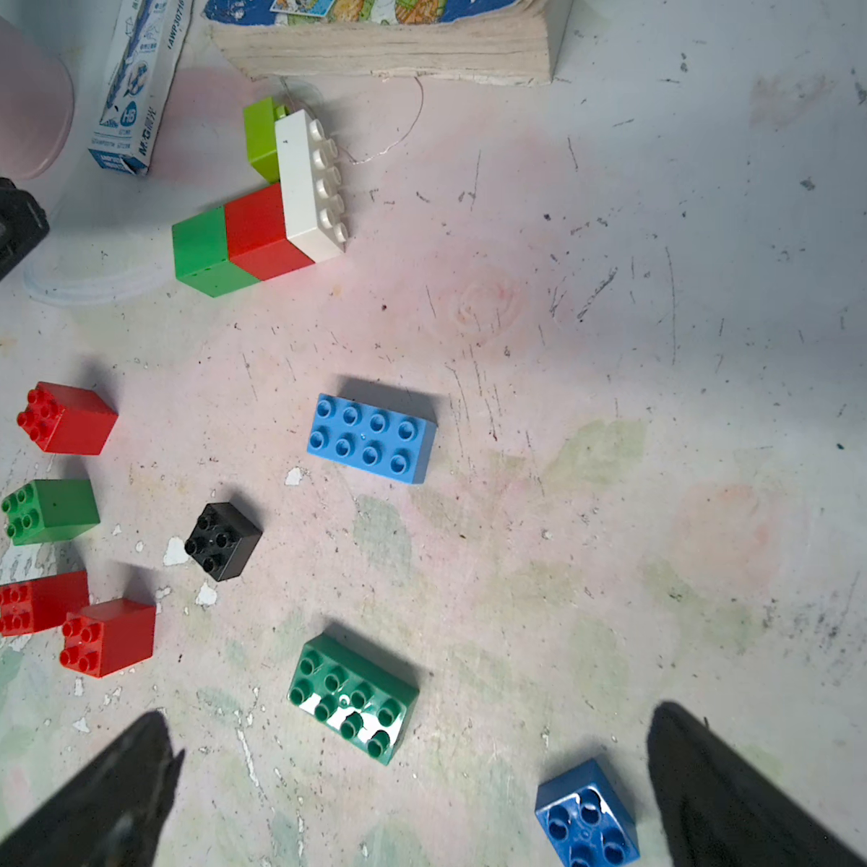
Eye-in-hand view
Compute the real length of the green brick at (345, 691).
About 6.3 centimetres.
